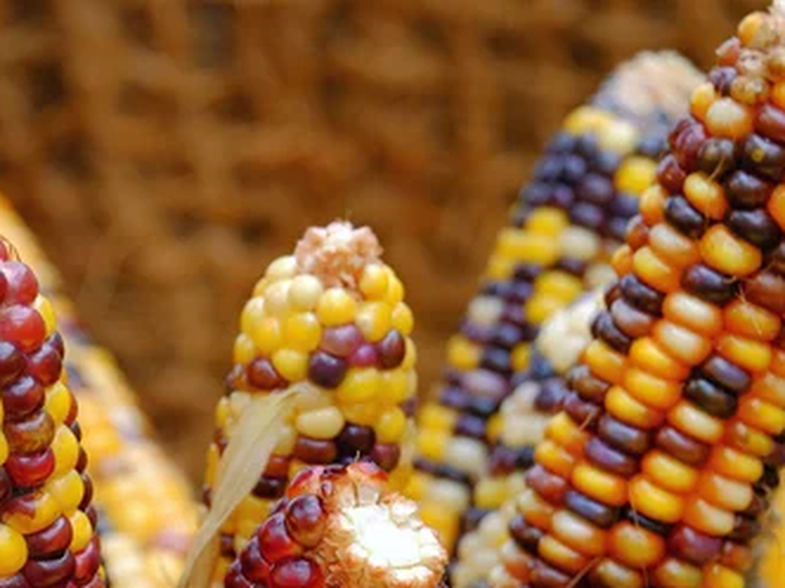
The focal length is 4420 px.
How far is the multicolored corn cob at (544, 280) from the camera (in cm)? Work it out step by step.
Edge pixels: (669, 49), (422, 508)
Physical span ≈ 9.5 cm
Apparent span = sqrt((669 - 422)^2 + (508 - 49)^2) = 521 px
Distance from the camera = focal length * physical span / apparent span = 4420 * 9.5 / 521 = 80.6 cm
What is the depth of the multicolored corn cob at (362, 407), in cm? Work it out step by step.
Edge pixels: (280, 257), (221, 575)
Physical span ≈ 5.3 cm
Apparent span = sqrt((280 - 221)^2 + (575 - 257)^2) = 323 px
Distance from the camera = focal length * physical span / apparent span = 4420 * 5.3 / 323 = 72.5 cm
